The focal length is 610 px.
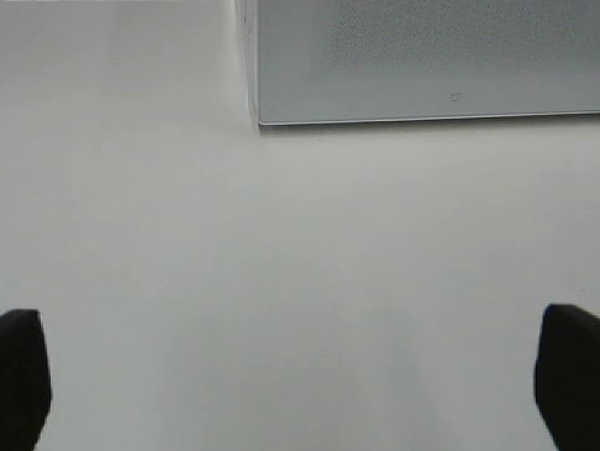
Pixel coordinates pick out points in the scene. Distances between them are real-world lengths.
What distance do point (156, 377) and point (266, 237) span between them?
129 millimetres

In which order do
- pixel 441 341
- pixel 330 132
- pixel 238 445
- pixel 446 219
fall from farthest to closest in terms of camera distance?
pixel 330 132
pixel 446 219
pixel 441 341
pixel 238 445

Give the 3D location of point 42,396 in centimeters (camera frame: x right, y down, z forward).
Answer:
(-4.9, 3.3, 11.9)

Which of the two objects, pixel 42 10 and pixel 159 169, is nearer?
pixel 159 169

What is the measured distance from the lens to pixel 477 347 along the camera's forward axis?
1.334 feet

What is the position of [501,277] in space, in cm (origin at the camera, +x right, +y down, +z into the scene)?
(14.5, 3.7, 44.3)

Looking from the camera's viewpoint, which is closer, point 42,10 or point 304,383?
point 304,383

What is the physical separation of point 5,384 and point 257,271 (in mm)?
337

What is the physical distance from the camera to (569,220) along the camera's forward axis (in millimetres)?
479

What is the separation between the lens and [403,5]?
1.449ft

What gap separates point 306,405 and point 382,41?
273mm

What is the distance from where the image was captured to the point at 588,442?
0.351ft

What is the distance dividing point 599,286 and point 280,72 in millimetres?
281

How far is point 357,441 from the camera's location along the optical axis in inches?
14.40

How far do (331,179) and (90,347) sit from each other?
0.222m

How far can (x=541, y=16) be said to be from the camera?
1.525ft

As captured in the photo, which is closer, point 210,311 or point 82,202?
point 210,311

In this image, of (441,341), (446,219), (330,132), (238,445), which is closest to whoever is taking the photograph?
(238,445)

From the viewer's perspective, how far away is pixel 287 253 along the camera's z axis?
1.479ft

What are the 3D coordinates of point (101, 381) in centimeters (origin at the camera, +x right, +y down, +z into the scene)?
(-12.3, 9.6, 38.5)

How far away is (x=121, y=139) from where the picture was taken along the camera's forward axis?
1.721 ft

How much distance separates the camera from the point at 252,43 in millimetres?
475

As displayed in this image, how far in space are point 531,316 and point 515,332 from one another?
0.75 inches
